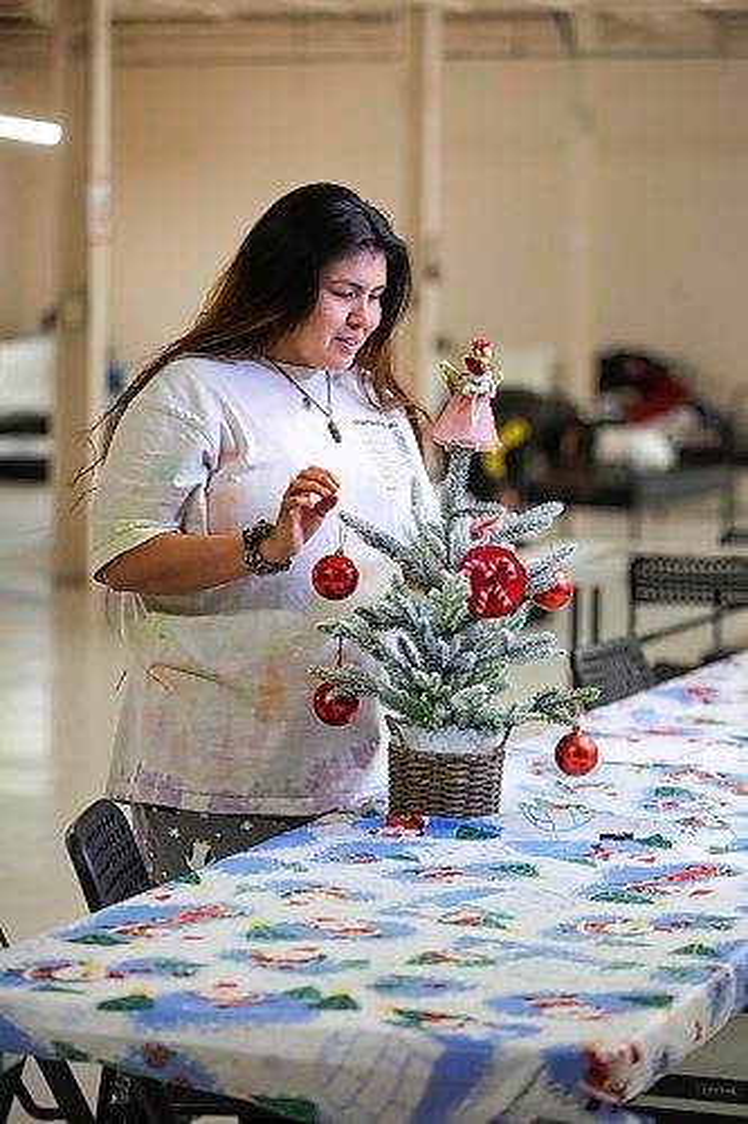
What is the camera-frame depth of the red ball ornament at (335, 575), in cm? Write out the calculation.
Edges: (337, 550), (336, 601)
True span parallel to the image plane ≈ 7.9 cm
Span in the image = sqrt((337 - 336)^2 + (601 - 550)^2) = 51 px
Focal length ≈ 3120 px
Distance from the camera = focal length * true span / span in the image = 3120 * 7.9 / 51 = 483.3 cm
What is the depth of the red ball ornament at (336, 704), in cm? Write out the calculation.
Edges: (314, 693), (358, 713)
True span parallel to the image plane ≈ 7.8 cm
Span in the image = sqrt((358 - 314)^2 + (713 - 693)^2) = 48 px
Distance from the camera = focal length * true span / span in the image = 3120 * 7.8 / 48 = 507.0 cm
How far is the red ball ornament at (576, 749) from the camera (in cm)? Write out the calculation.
Edges: (576, 727), (576, 777)
True span parallel to the image plane ≈ 8.2 cm
Span in the image = 777 - 727 = 50 px
Distance from the camera = focal length * true span / span in the image = 3120 * 8.2 / 50 = 511.7 cm
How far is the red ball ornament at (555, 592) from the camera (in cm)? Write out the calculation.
Edges: (568, 575), (537, 608)
True span parallel to the image plane ≈ 7.2 cm
Span in the image = sqrt((568 - 537)^2 + (608 - 575)^2) = 45 px
Distance from the camera = focal length * true span / span in the image = 3120 * 7.2 / 45 = 499.2 cm
